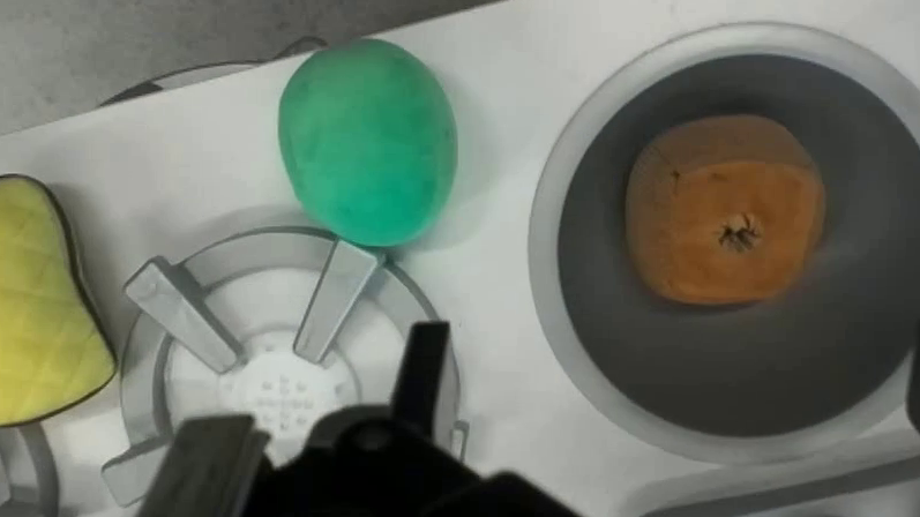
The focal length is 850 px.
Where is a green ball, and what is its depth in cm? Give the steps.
Location: (367, 134)
Opposite edges: (344, 45), (394, 244)
Apparent size = sqrt((394 - 344)^2 + (244 - 45)^2) = 205 px
Physical size ≈ 6.6 cm
Depth = focal length * physical size / apparent size = 850 * 6.6 / 205 = 27.4 cm
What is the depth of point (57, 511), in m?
0.353
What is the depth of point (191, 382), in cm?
33.6
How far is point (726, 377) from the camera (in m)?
0.335
